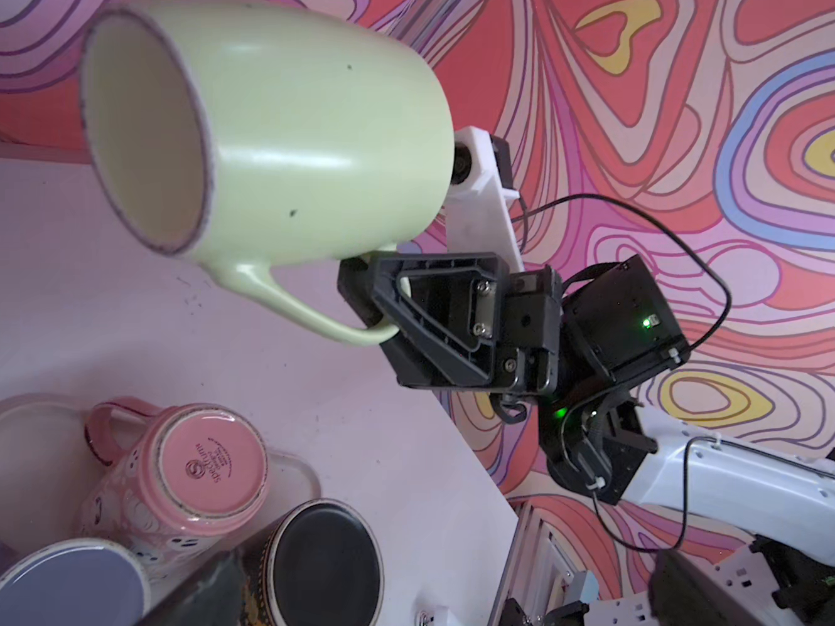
For this image, determine the depth of the black mug at pixel x=310, y=562. Round it.
12 inches
How wide does the tan mug at pixel x=268, y=126 measure? Round it.
3 inches
The tray at pixel x=29, y=473 and the tan mug at pixel x=268, y=126: which one is nearer to the camera?
the tan mug
What is the Euclidean distance between the black mug at pixel x=310, y=562 and the tan mug at pixel x=268, y=126? Round it.
11 inches
